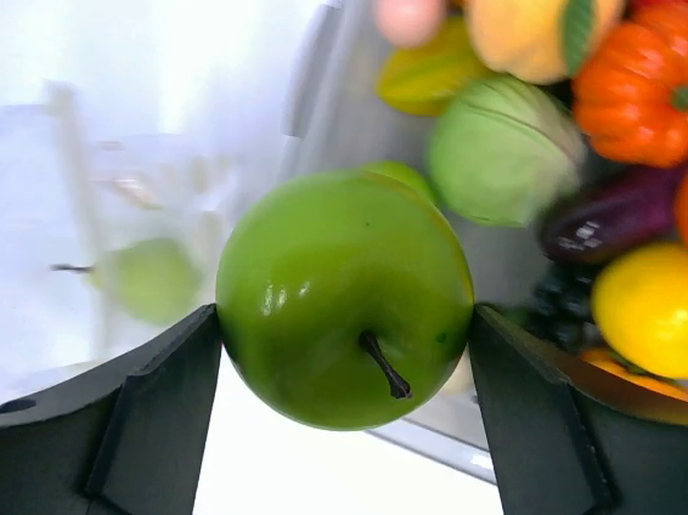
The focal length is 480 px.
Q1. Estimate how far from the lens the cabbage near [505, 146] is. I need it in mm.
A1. The depth is 278 millimeters.

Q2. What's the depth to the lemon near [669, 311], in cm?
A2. I'd estimate 24.9 centimeters.

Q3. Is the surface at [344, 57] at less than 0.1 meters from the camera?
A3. No.

